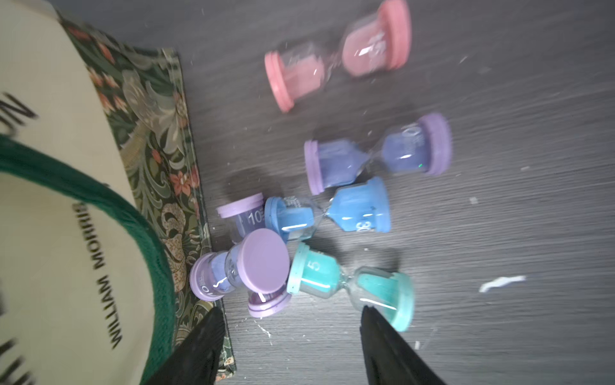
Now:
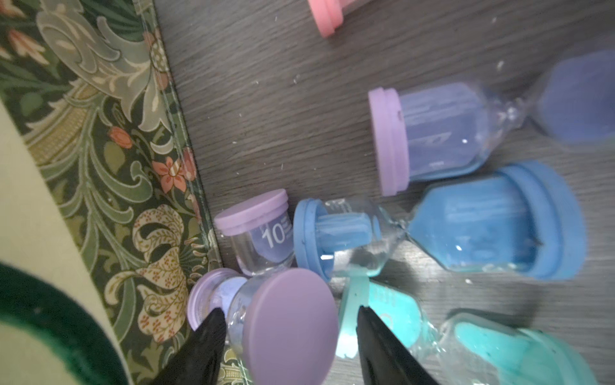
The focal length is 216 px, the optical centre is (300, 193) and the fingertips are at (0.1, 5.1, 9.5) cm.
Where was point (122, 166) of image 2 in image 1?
[157, 173]
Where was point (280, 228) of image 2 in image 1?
[259, 213]
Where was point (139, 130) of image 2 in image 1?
[163, 152]
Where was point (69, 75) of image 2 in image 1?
[135, 118]
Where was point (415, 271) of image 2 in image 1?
[338, 245]
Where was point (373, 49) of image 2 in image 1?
[311, 118]
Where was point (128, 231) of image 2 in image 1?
[159, 214]
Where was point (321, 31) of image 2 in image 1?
[281, 110]
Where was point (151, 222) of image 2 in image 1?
[169, 212]
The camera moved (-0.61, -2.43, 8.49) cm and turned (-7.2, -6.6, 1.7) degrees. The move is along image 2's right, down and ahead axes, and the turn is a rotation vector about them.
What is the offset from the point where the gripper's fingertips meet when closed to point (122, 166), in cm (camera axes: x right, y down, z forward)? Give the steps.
Same point in image 1: (157, 173)
Lens distortion: small
Corrected for the turn = (157, 173) rotated by (7.2, 6.6, -1.7) degrees = (187, 151)
Parallax in x = 187 - 122 = 65 px
Pixels from centre = 187 - 300 = -113 px
Depth = (focal length * move right - pixels from centre * move ahead) / parallax = (216 * (-0.61) - (-113) * 8.49) / 65 = (-131.76 - (-959.37)) / 65 = 827.61 / 65 = 12.7 cm
Right of the camera = (x - centre x) * depth / focal length = (122 - 300) * 12.7 / 216 = -10.5 cm
Down from the camera = (y - centre y) * depth / focal length = (166 - 193) * 12.7 / 216 = -1.6 cm
From the fingertips = (right, down, depth) - fingertips = (-10.5, -1.6, 12.7) - (0.1, 5.1, 9.5) = (-10.6, -6.7, 3.2) cm
Between the fingers? no
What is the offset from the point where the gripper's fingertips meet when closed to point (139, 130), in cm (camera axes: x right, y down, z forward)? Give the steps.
Same point in image 1: (163, 152)
Lens distortion: small
Corrected for the turn = (163, 152) rotated by (7.2, 6.6, -1.7) degrees = (191, 130)
Parallax in x = 191 - 139 = 52 px
Pixels from centre = 191 - 300 = -109 px
Depth = (focal length * move right - pixels from centre * move ahead) / parallax = (216 * (-0.61) - (-109) * 8.49) / 52 = (-131.76 - (-925.41)) / 52 = 793.65 / 52 = 15.3 cm
Right of the camera ~ -11.5 cm
Down from the camera ~ -4.2 cm
From the fingertips = (right, down, depth) - fingertips = (-11.5, -4.2, 15.3) - (0.1, 5.1, 9.5) = (-11.6, -9.3, 5.8) cm
Between the fingers? no
